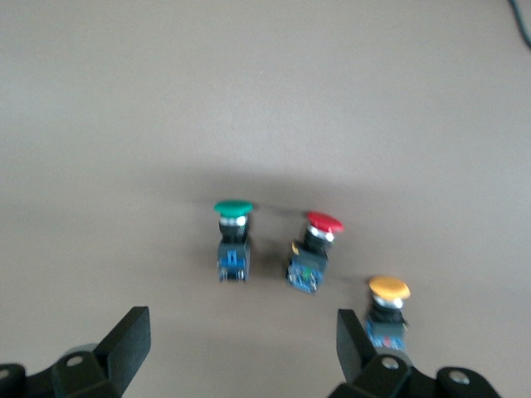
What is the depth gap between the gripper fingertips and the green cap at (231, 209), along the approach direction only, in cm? 16 centimeters
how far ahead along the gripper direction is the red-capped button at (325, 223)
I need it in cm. 16 centimeters
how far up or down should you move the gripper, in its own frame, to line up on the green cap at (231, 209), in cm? up 3 centimeters
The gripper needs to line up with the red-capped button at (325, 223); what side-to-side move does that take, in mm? right 70 millimeters
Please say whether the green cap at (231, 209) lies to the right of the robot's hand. no
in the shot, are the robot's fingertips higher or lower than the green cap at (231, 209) lower
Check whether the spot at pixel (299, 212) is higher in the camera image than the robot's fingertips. yes
